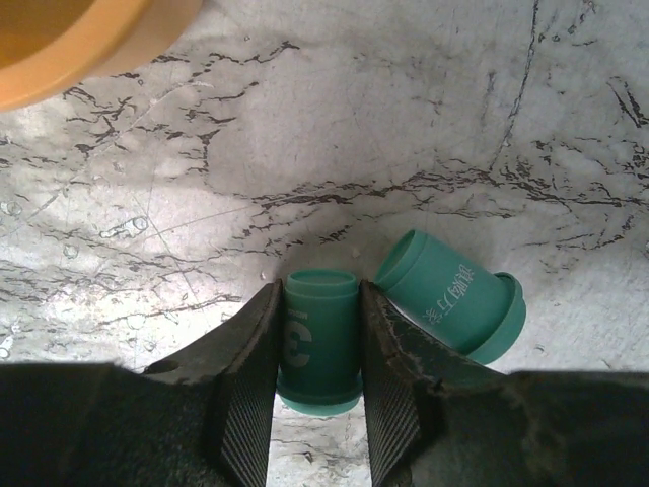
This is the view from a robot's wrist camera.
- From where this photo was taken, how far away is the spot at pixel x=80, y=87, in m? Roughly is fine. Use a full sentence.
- The distance from the camera to the spot at pixel x=80, y=87 is 0.13 m.
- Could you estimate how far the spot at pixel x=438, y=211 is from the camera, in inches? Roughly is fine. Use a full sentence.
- The range from the camera to the spot at pixel x=438, y=211 is 6 in.
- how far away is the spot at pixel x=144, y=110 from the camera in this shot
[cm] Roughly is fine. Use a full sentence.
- The estimated depth of the spot at pixel x=144, y=110 from the camera is 13 cm.
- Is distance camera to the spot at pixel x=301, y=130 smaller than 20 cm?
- Yep.
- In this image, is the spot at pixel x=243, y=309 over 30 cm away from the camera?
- Nope.
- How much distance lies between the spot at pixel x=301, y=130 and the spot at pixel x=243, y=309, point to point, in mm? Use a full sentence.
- A straight line from the spot at pixel x=301, y=130 to the spot at pixel x=243, y=309 would be 62 mm long.
